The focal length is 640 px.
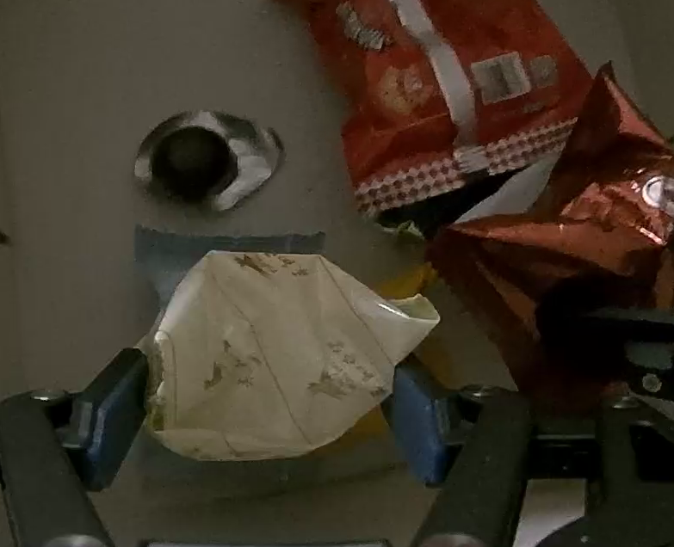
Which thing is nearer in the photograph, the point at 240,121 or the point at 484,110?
the point at 484,110

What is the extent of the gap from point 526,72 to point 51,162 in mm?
167

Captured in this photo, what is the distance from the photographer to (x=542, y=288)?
0.505ft

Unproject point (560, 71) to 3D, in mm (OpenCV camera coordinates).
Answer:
(79, -68, 207)

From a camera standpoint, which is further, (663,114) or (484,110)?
(663,114)

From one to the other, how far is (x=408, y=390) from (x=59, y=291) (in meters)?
0.137

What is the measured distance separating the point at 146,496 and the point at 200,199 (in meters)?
0.107

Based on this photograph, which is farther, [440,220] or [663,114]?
[663,114]

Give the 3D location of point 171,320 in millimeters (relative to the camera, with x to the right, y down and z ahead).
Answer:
(-34, 10, 130)

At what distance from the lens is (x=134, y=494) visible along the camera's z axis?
21.2cm

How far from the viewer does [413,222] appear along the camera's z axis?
0.213 meters

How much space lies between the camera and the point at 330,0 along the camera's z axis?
202mm

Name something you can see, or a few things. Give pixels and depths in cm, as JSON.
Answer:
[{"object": "crumpled cream snack packet", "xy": [280, 358], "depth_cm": 13.9}, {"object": "orange-red chip bag", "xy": [427, 64], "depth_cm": 19.5}]

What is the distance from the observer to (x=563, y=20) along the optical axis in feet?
0.834

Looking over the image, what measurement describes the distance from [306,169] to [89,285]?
0.087 m

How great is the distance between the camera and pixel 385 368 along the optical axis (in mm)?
141

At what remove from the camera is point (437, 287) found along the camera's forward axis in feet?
0.766

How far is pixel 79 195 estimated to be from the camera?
21.0 centimetres
